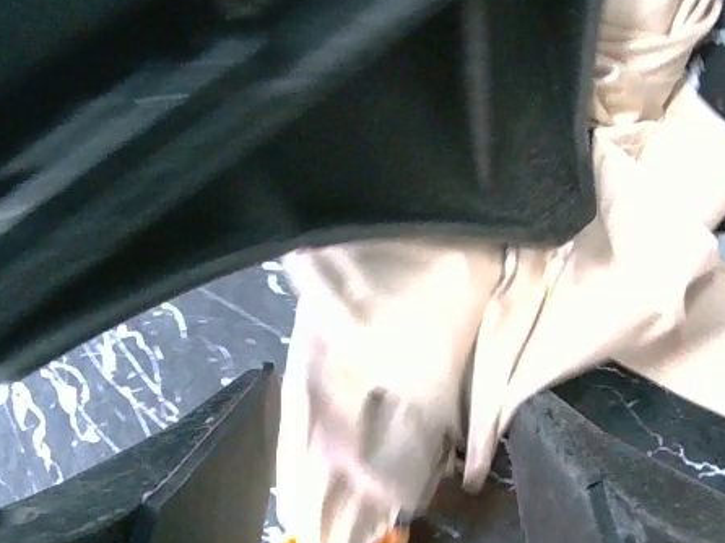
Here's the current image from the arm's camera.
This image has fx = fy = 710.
### How far from the tips of my gripper is the tan fabric at (381, 382), in centimeters? Round it.
1 cm

